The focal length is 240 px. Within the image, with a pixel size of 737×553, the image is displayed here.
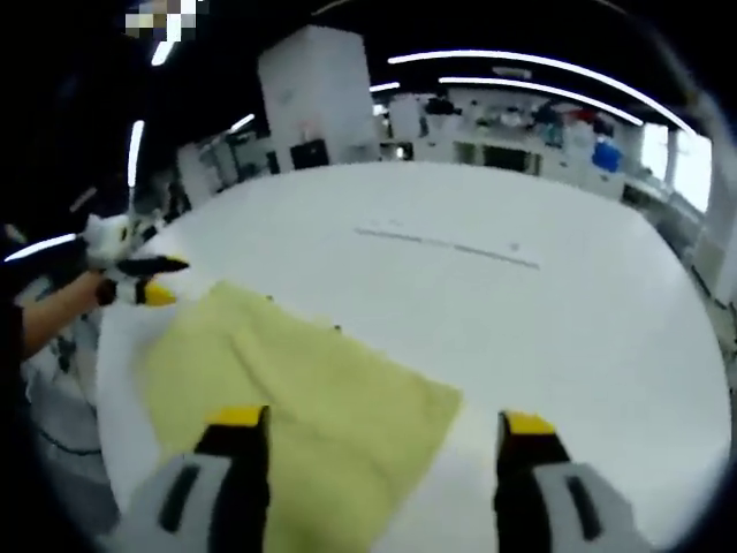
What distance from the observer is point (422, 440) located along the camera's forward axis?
0.140m

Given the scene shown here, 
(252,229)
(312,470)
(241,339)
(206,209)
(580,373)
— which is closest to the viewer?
(312,470)

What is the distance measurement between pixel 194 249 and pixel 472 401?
70.8 centimetres

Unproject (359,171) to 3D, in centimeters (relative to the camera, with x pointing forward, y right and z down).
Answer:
(80.4, -6.8, -46.3)

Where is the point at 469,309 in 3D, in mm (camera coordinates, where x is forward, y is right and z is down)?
(229, 90, 12)

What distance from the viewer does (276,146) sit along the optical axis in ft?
8.228

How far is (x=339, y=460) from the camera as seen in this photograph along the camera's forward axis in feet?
0.419

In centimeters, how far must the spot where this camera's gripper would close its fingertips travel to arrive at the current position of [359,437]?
4.7

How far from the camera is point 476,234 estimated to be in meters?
0.339

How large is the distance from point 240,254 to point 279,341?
0.975 feet

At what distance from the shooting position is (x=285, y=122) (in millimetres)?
2228

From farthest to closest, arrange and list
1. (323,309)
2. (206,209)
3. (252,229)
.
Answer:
(206,209), (252,229), (323,309)

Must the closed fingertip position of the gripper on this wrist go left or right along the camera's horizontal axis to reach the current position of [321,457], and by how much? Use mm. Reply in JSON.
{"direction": "left", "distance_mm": 48}

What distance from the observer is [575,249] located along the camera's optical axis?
282 mm

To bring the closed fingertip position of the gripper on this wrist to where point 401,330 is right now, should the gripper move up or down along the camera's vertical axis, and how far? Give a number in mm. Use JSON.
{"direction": "up", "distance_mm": 25}

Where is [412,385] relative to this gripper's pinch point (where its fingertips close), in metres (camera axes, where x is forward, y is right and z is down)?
(0.044, 0.015, 0.011)

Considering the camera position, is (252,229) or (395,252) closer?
(395,252)

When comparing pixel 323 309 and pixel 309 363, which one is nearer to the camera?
pixel 309 363

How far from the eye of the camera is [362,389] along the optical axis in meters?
0.171

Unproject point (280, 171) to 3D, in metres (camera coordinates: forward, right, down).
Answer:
(2.750, -1.316, -1.695)

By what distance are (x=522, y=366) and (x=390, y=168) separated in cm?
79.3

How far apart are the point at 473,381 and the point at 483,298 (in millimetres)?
98

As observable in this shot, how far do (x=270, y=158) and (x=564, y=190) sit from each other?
3411 mm

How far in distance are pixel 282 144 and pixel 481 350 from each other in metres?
3.268

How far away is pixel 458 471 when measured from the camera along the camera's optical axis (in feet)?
0.391

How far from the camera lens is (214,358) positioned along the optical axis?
20.3cm

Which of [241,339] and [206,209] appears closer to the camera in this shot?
[241,339]
